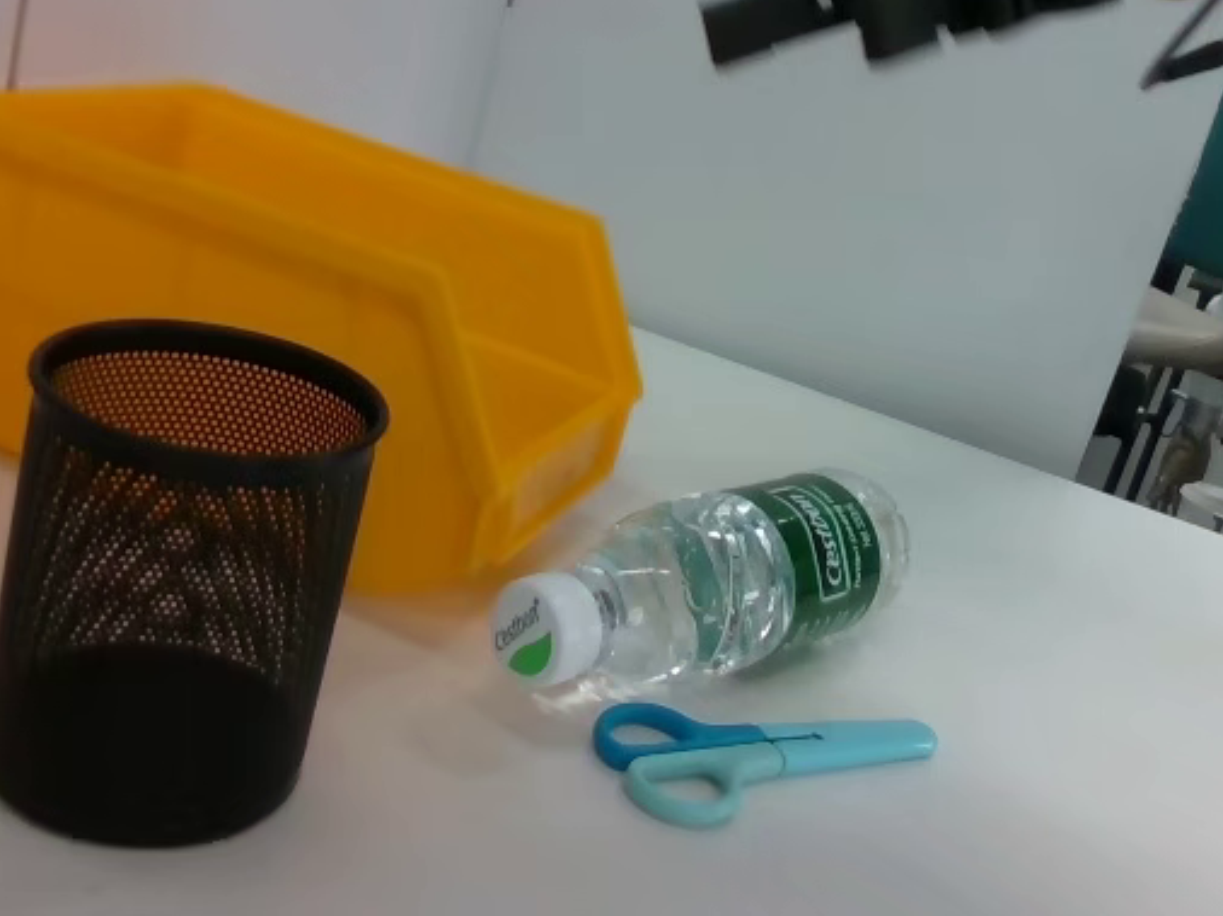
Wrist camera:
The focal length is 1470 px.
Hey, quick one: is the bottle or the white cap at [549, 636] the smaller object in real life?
The white cap.
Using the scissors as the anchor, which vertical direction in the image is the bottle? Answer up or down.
Up.
